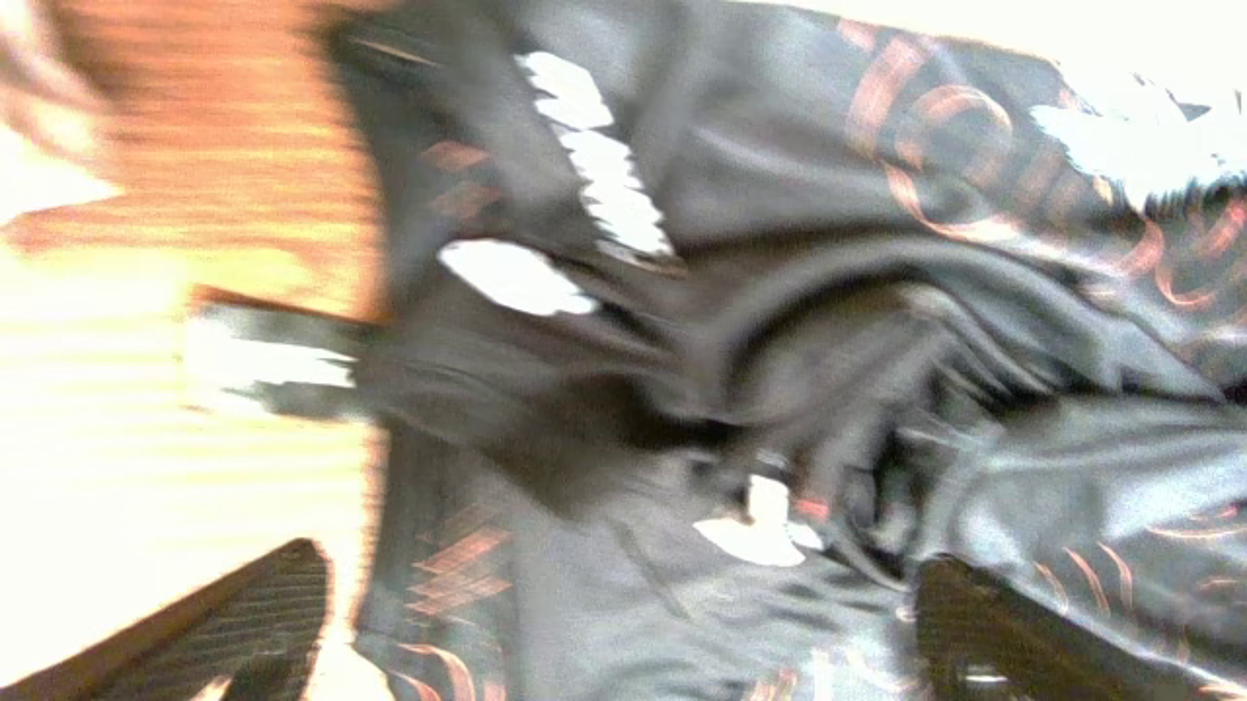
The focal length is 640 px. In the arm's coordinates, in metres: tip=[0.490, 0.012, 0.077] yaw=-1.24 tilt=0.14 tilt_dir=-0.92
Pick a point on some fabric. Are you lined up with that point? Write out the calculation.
Fabric: pixel (860, 300)
Going straight down, the gripper lands at: (582, 353)
Error right in the picture: about 0.076 m
Error up in the picture: about 0.013 m
Picture right, in the arm's axes = (cos(yaw), sin(yaw)) = (cos(-1.24), sin(-1.24)) = (0.325, -0.946)
Picture up, in the arm's axes = (-sin(yaw), cos(yaw)) = (0.946, 0.325)
Move = error right * picture right + error up * picture up = 0.076 * (0.325, -0.946) + 0.013 * (0.946, 0.325) = (0.037, -0.068) m
Target = tip + move = (0.490, 0.012) + (0.037, -0.068) = (0.527, -0.056) m
Distance to move = sqrt(0.037^2 + (-0.068)^2) = 0.077 m
Lined up (within 0.02 m)? 0.077 >= 0.02, so no
